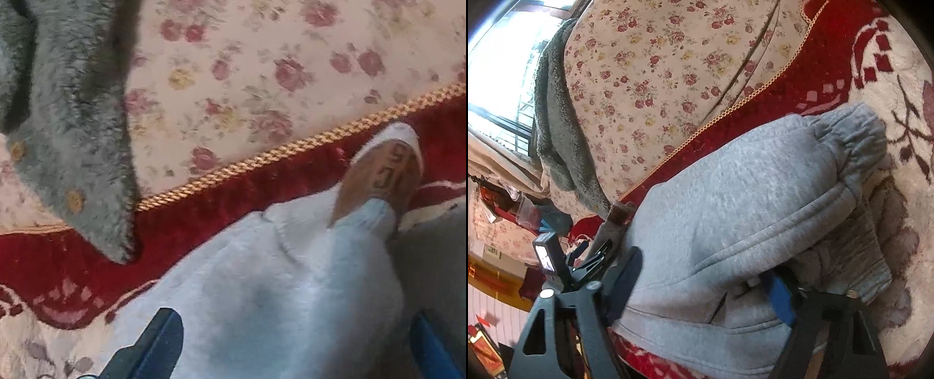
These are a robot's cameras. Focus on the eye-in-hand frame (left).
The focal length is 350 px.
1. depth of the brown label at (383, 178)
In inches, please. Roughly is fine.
5 inches
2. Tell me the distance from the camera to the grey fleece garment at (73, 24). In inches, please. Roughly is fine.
11 inches
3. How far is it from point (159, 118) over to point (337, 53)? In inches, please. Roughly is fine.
7 inches
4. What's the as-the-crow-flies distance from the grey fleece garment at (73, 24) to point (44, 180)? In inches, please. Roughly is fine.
7 inches
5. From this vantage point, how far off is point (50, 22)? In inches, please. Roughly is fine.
12 inches
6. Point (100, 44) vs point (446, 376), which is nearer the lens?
Point (446, 376)
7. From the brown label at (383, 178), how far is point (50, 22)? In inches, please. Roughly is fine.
14 inches
